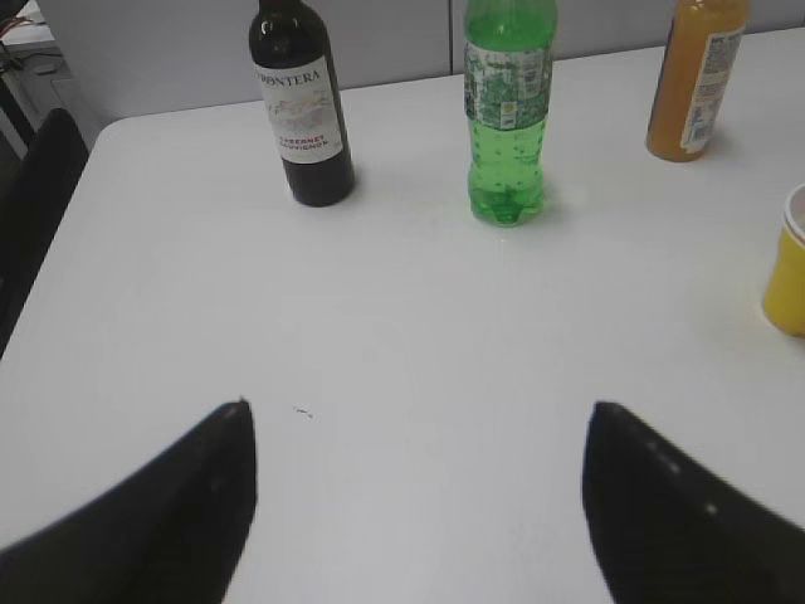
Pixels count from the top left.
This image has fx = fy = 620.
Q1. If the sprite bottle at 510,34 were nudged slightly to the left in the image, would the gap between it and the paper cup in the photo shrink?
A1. no

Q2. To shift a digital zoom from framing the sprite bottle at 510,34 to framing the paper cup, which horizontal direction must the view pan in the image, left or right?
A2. right

